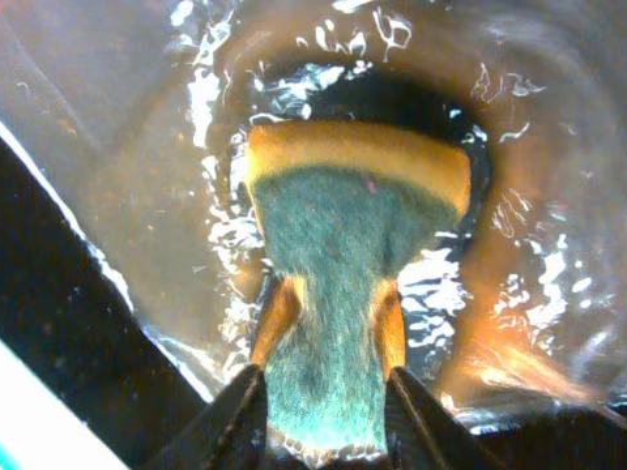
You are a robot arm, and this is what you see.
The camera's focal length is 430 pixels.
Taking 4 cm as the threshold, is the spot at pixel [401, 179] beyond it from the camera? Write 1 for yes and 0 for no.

1

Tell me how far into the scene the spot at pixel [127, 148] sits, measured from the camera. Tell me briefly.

12.3 cm, roughly.

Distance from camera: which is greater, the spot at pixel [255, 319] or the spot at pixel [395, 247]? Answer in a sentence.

The spot at pixel [255, 319] is the more distant one.

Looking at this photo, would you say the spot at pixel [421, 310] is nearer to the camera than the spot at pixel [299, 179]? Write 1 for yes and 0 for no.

0

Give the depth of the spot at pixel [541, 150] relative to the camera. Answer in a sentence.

The camera is 10.4 cm from the spot at pixel [541, 150].

